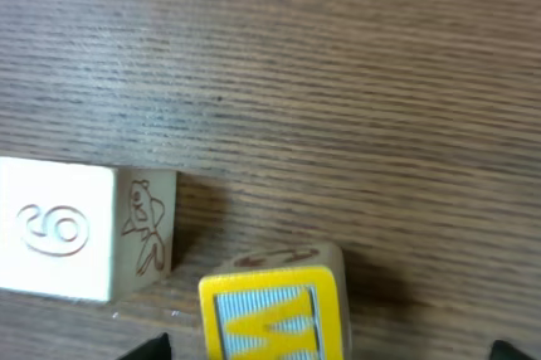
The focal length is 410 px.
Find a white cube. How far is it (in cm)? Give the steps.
Position in the image: (82, 244)
Endpoints: (75, 298), (86, 165)
Size in pixels = √((86 - 75)² + (298 - 165)²) = 133 px
True size ≈ 3.0 cm
Depth = focal length · true size / size in pixels = 410 · 3.0 / 133 = 9.2 cm
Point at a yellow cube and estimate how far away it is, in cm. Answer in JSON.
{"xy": [274, 306], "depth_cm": 8.3}
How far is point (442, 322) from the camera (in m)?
0.113
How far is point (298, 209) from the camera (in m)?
0.114
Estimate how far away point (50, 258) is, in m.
0.090
